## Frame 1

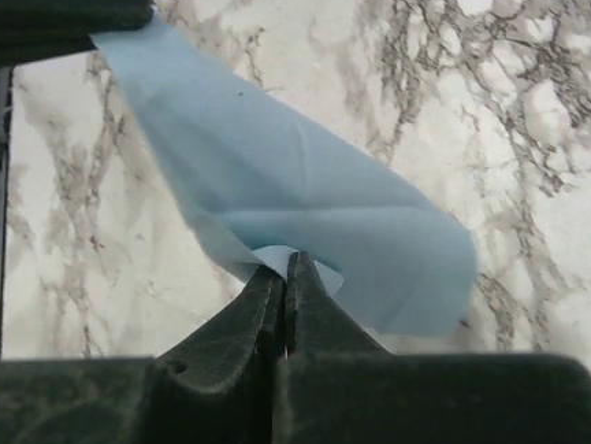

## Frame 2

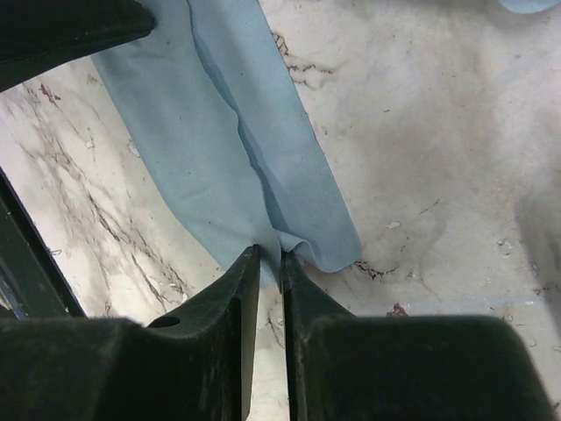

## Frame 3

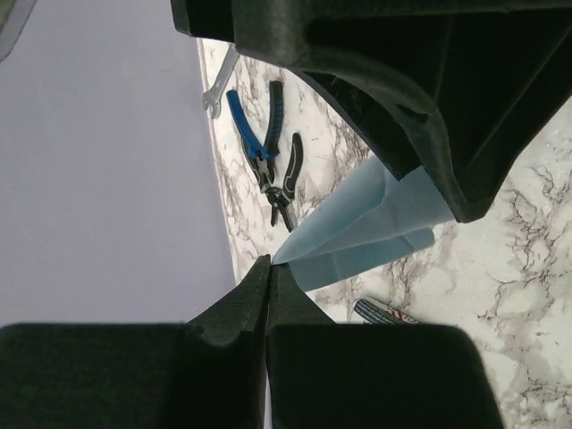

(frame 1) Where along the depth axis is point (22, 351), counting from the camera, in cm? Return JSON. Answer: {"estimate_cm": 35.4}
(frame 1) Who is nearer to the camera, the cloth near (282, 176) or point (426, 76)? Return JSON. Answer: {"estimate": "cloth near (282, 176)"}
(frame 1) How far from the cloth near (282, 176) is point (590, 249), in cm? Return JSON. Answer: {"estimate_cm": 18.0}
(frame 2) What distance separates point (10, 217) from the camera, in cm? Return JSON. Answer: {"estimate_cm": 23.7}
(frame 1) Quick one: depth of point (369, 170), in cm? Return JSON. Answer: {"estimate_cm": 16.9}
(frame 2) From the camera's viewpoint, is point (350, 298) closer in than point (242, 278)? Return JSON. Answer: {"estimate": false}
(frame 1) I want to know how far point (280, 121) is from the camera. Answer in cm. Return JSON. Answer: {"estimate_cm": 16.2}
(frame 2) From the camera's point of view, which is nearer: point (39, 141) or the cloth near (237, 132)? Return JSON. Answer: {"estimate": "cloth near (237, 132)"}
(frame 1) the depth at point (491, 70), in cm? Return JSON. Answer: {"estimate_cm": 30.6}
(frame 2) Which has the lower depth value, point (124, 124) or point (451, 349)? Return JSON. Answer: {"estimate": "point (451, 349)"}
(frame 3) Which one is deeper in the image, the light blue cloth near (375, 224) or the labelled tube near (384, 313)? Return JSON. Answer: {"estimate": "labelled tube"}
